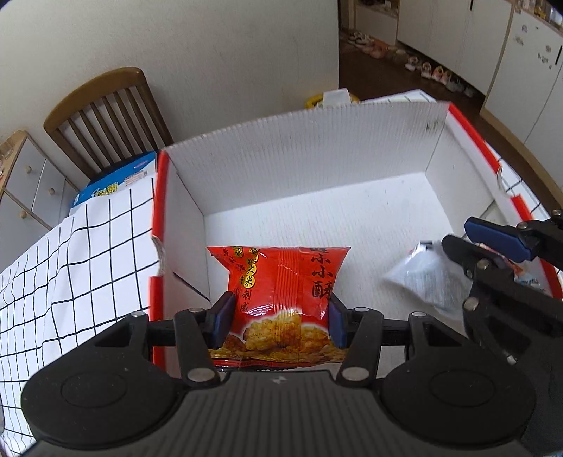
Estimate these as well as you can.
1. Nearer to camera: the surface at (416, 82), or the surface at (146, 246)?
1: the surface at (146, 246) 2: the surface at (416, 82)
1
2. Tell me the distance between the camera and the surface at (308, 288).
1: 81 millimetres 2: 49 millimetres 3: 133 millimetres 4: 220 millimetres
3
3. The surface at (315, 237) or the surface at (298, 88): which one is nearer the camera?
1: the surface at (298, 88) 2: the surface at (315, 237)
2
4. Tell me if the surface at (88, 274) is nearer to the camera than 200 millimetres.
1: No 2: Yes
1
5. Kindly provide the distance between the surface at (308, 288) and the surface at (298, 88).
1: 1096 millimetres 2: 619 millimetres 3: 1939 millimetres
1
6. Could you estimate how far the surface at (371, 290) is from the camera?
1: 22 millimetres 2: 47 millimetres 3: 103 millimetres 4: 226 millimetres
4
